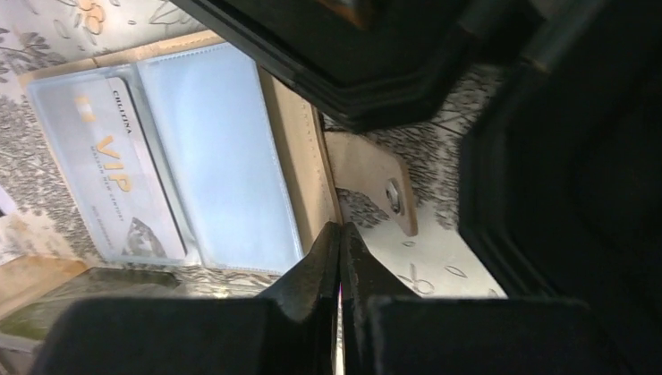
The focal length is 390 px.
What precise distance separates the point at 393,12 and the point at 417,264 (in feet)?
0.34

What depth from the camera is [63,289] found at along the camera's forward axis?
22.8 centimetres

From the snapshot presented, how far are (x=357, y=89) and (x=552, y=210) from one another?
3.9cm

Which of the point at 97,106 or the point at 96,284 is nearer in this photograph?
the point at 97,106

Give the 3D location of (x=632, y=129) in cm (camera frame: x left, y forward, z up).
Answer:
(-4.4, 5.4, 0.8)

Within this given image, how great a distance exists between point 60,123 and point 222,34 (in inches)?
6.42

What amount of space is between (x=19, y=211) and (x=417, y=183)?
0.880ft

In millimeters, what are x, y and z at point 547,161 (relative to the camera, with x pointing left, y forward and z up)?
(-34, 59, 4)

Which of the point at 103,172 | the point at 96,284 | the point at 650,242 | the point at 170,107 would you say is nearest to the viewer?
the point at 650,242

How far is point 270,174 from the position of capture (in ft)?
0.51

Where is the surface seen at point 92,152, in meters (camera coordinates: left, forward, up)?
(0.119, 0.195, 0.017)

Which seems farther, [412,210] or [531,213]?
[412,210]

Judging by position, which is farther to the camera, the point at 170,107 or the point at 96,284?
the point at 96,284

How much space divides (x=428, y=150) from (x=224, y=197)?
0.303ft

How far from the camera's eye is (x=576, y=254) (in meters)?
0.06

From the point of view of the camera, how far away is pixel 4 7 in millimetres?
183

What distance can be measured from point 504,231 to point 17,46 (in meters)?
0.24

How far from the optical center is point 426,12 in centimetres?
6.2

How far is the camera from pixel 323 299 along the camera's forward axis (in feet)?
0.25

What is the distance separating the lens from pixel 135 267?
0.23 m

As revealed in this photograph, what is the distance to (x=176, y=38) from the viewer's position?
148mm

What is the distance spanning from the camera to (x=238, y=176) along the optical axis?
0.16m

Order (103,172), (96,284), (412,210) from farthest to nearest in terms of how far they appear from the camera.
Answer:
(96,284) → (103,172) → (412,210)
